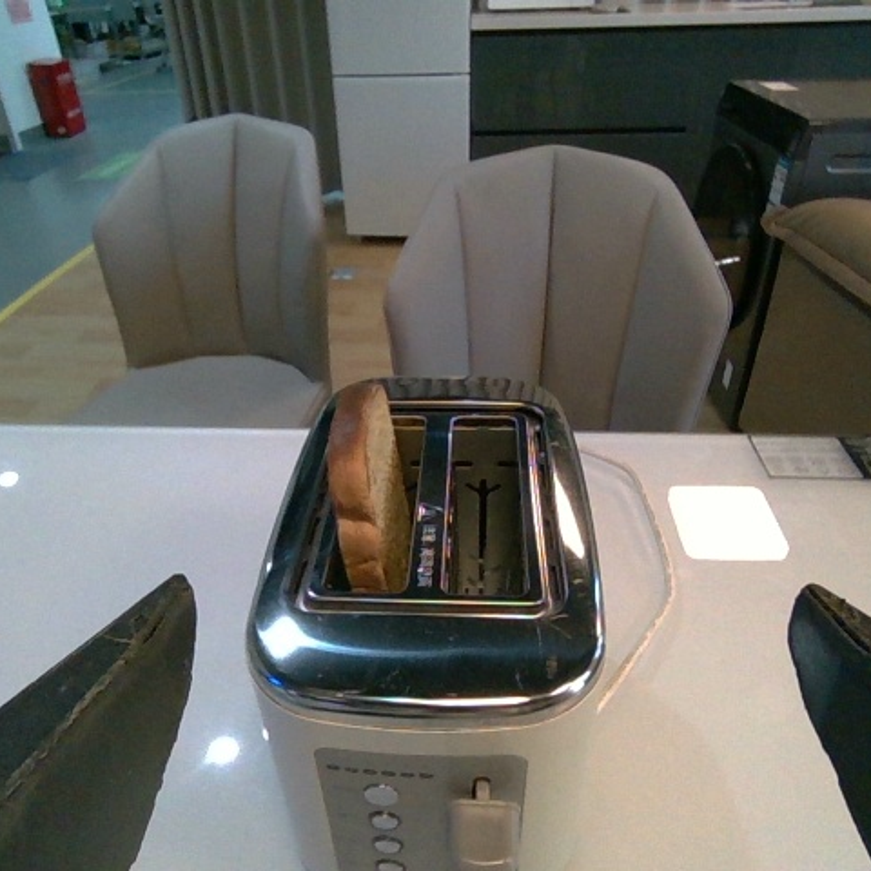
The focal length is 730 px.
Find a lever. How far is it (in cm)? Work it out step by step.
Location: (474, 826)
Edge pixels: (449, 823), (519, 823)
Apparent span = 519 - 449 = 70 px
True span: about 3.0 cm
Distance from the camera = focal length * true span / apparent span = 730 * 3.0 / 70 = 31.3 cm
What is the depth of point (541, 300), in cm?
112.9
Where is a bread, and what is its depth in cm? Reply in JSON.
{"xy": [365, 483], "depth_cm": 33.1}
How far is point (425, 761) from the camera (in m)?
0.278
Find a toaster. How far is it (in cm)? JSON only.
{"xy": [427, 636], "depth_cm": 28.8}
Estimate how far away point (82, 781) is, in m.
0.073
